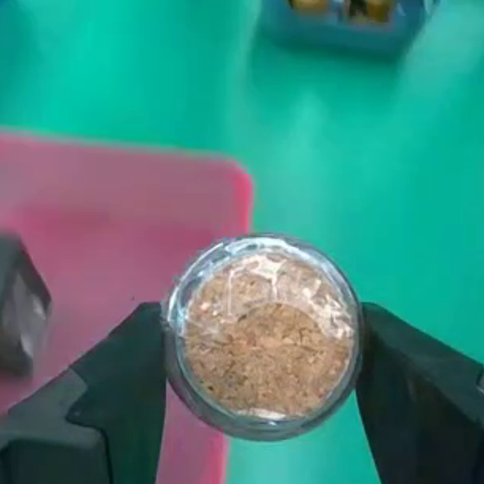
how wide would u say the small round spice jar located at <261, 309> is ~3.5cm.
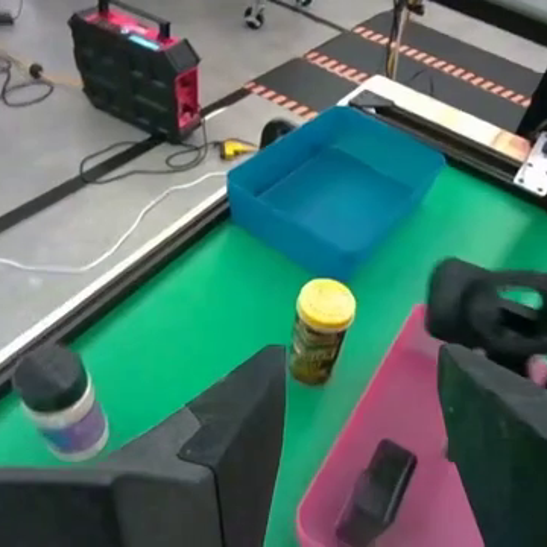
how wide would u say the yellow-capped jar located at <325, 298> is ~4.5cm.
